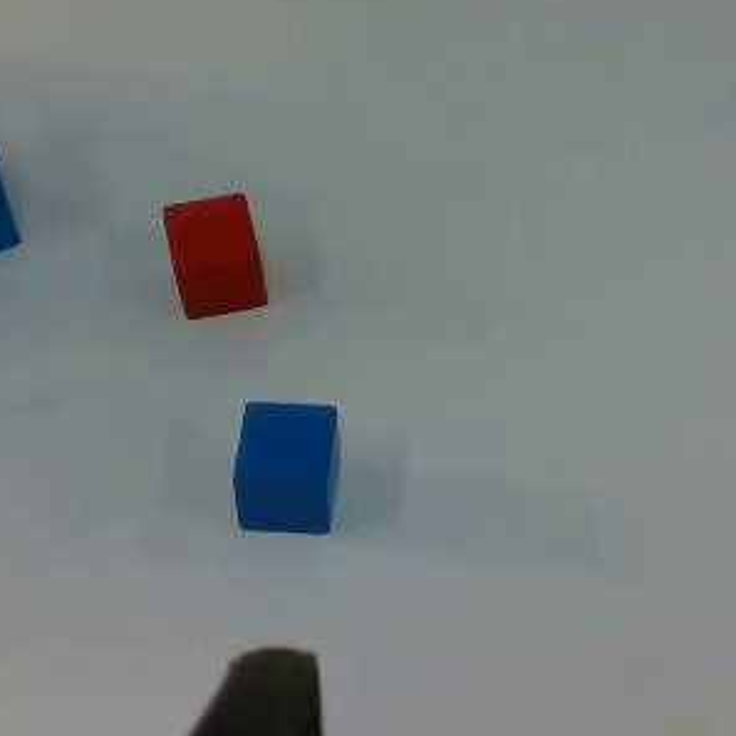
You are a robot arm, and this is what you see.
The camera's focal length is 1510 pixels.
With an aperture of 5 cm, is the gripper wide enough for the red block at <214, 244>? Return JSON.
=> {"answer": true}
Say right or left: which way should the red block at <214, 244> move to be centred horizontally in this photo? Return JSON.
=> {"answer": "right"}
